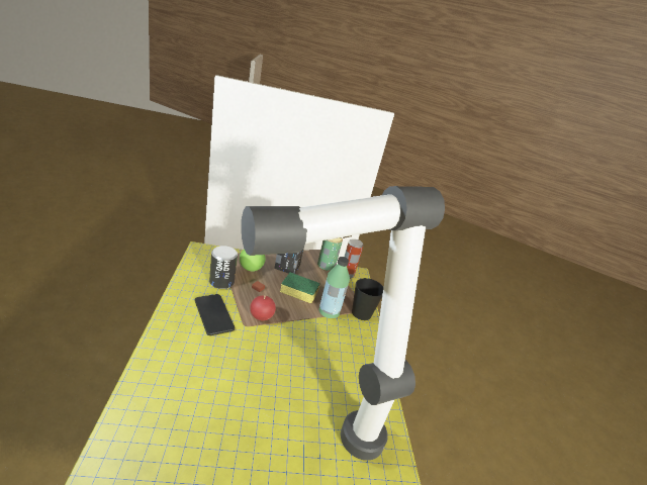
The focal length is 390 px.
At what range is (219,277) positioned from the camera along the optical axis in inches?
44.08

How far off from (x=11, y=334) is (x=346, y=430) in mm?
1734

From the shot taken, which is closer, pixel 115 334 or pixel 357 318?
pixel 357 318

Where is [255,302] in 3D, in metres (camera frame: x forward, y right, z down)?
(1.040, -0.184, 0.162)

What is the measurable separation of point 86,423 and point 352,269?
3.864ft

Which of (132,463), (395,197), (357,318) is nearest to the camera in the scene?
(395,197)

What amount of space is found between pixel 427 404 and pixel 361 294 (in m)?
1.085

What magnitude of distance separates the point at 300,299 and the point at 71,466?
1.016m

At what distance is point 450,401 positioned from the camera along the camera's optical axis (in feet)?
6.333

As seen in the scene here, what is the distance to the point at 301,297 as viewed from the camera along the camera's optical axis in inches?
46.17

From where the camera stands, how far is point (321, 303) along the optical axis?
1131 mm

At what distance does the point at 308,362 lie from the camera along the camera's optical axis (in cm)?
97.6

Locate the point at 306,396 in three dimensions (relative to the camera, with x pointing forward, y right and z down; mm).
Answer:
(886, -38, 354)

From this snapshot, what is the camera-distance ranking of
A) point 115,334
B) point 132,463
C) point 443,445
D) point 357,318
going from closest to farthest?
point 132,463, point 357,318, point 443,445, point 115,334

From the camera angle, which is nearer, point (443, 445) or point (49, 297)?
point (443, 445)

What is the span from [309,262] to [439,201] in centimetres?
79.4

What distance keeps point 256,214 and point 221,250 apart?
2.037 feet

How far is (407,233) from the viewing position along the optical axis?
628 millimetres

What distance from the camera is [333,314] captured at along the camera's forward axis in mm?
1128

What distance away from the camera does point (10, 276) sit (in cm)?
204.9

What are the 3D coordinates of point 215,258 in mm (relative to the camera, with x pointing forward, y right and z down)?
(1092, -304, 44)

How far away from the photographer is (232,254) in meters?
1.119
